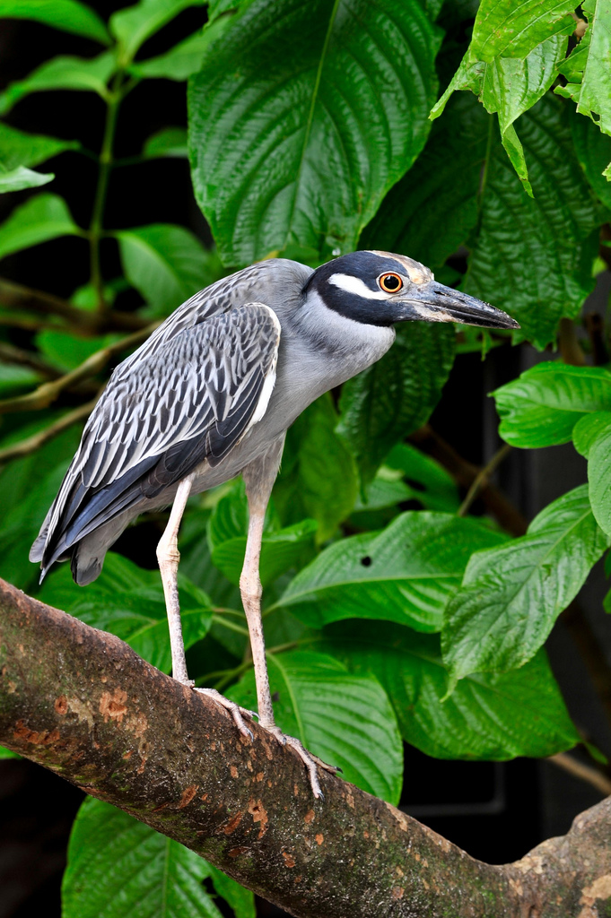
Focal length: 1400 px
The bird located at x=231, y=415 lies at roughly 102.8 centimetres from the camera.
